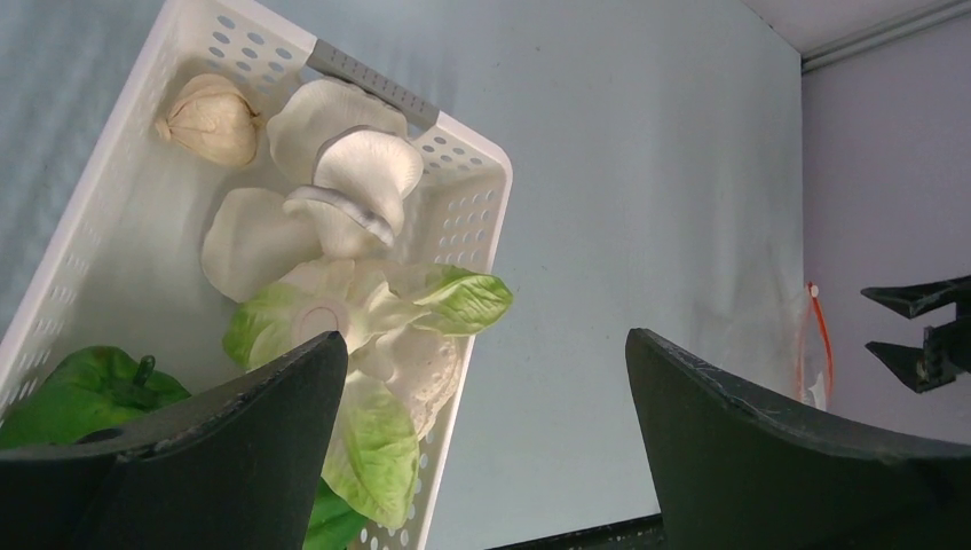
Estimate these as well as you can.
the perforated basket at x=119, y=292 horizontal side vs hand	left
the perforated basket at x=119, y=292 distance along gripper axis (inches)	3.4
